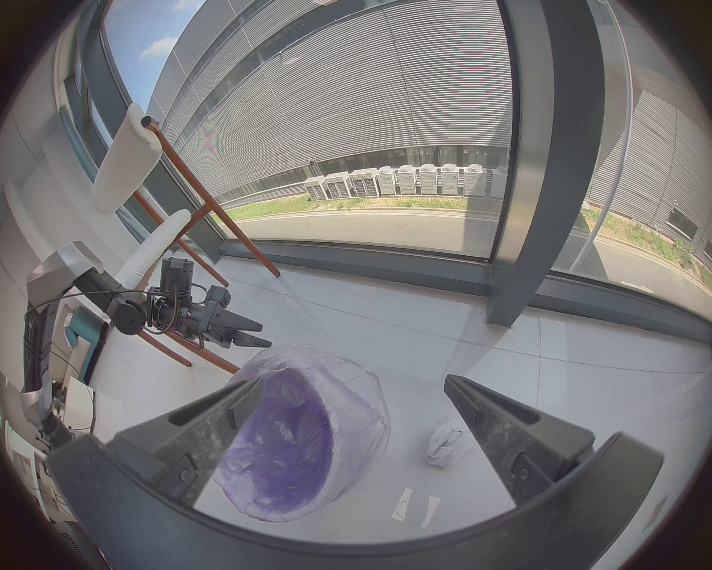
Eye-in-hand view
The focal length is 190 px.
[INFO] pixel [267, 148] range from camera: 461 mm
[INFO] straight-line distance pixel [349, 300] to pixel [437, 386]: 342 mm
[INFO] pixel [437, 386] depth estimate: 374 mm
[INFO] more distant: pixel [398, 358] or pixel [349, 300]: pixel [349, 300]
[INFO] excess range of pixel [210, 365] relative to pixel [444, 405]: 255 mm
